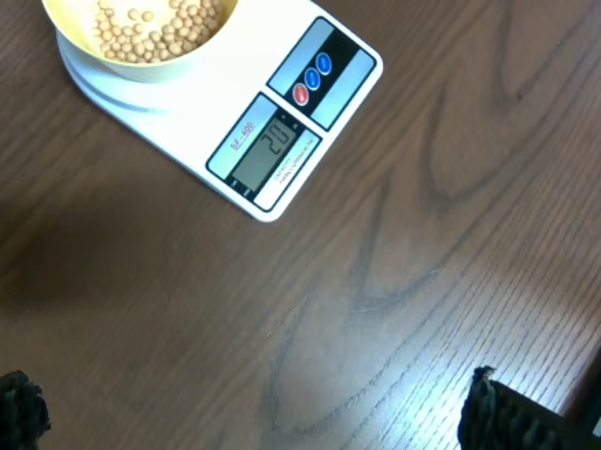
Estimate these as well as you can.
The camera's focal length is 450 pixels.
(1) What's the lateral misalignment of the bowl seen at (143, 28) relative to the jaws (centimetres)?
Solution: Maybe 7.1 centimetres to the left.
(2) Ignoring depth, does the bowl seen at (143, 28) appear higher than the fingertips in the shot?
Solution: Yes.
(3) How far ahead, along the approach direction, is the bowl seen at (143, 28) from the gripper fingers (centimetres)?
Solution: Something like 24.2 centimetres.
